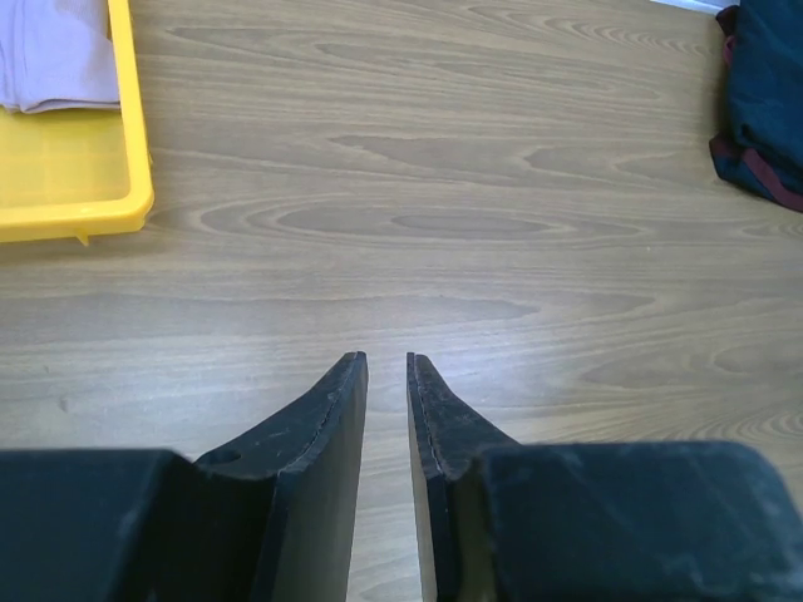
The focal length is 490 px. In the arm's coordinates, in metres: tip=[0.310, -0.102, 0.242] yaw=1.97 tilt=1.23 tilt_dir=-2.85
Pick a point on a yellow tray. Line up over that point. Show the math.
Yellow tray: pixel (77, 213)
Going straight down, the gripper lands at: (308, 426)
Gap right in the image ≈ -0.151 m
Gap up in the image ≈ 0.116 m
Image right, in the arm's axes = (cos(yaw), sin(yaw)) = (cos(1.97), sin(1.97)) = (-0.389, 0.921)
Image up, in the arm's axes = (-sin(yaw), cos(yaw)) = (-0.921, -0.389)
Move = gap right × image right + gap up × image up = -0.151 × (-0.389, 0.921) + 0.116 × (-0.921, -0.389) = (-0.048, -0.184) m
New position = tip + move = (0.310, -0.102) + (-0.048, -0.184) = (0.262, -0.286) m
Length of the move = √((-0.048)² + (-0.184)²) = 0.190 m
Lined up to begin with (within 0.02 m)? 0.190 ≥ 0.02, so no
